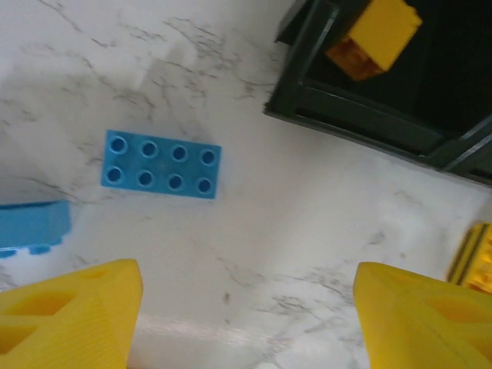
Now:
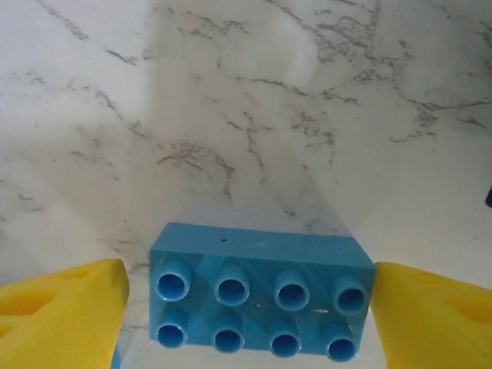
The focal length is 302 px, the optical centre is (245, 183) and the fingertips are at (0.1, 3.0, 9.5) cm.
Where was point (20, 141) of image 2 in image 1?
[30, 79]
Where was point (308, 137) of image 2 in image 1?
[193, 92]
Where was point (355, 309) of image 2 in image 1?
[211, 162]
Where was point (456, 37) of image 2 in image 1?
[258, 54]
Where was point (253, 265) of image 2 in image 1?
[160, 141]
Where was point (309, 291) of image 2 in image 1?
[188, 155]
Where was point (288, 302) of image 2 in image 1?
[177, 158]
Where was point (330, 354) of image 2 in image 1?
[199, 188]
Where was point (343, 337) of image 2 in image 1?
[205, 178]
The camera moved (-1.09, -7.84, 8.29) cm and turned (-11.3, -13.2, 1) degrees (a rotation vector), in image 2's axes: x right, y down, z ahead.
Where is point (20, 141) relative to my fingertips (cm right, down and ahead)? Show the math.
Same point in image 1: (30, 79)
Lens distortion: small
With the camera's turn undone = (30, 79) rotated by (11.3, 13.2, -1) degrees = (107, 28)
Parallax in y = 28 - 141 = -113 px
Pixels from centre = 28 - 183 = -155 px
Depth = (focal length × move down - pixels from centre × move ahead) / parallax = (302 × (-7.84) - (-155) × 8.29) / (-113) = (-2367.68 - (-1284.95)) / (-113) = -1082.73 / (-113) = 9.6 cm
Right of the camera = (x - centre x) × depth / focal length = (20 - 245) × 9.6 / 302 = -7.2 cm
Down from the camera = (y - centre y) × depth / focal length = (141 - 183) × 9.6 / 302 = -1.3 cm
From the fingertips = (right, down, depth) - fingertips = (-7.2, -1.3, 9.6) - (0.1, 3.0, 9.5) = (-7.3, -4.3, 0.1) cm
Between the fingers? no
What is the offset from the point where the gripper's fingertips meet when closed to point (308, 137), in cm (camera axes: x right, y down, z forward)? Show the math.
Same point in image 1: (193, 92)
Lens distortion: small
With the camera's turn undone = (193, 92) rotated by (11.3, 13.2, -1) degrees = (260, 24)
Parallax in y = 24 - 137 = -113 px
Pixels from centre = 24 - 183 = -159 px
Depth = (focal length × move down - pixels from centre × move ahead) / parallax = (302 × (-7.84) - (-159) × 8.29) / (-113) = (-2367.68 - (-1318.11)) / (-113) = -1049.57 / (-113) = 9.3 cm
Right of the camera = (x - centre x) × depth / focal length = (308 - 245) × 9.3 / 302 = 1.9 cm
Down from the camera = (y - centre y) × depth / focal length = (137 - 183) × 9.3 / 302 = -1.4 cm
From the fingertips = (right, down, depth) - fingertips = (1.9, -1.4, 9.3) - (0.1, 3.0, 9.5) = (1.8, -4.4, -0.2) cm
Between the fingers? no
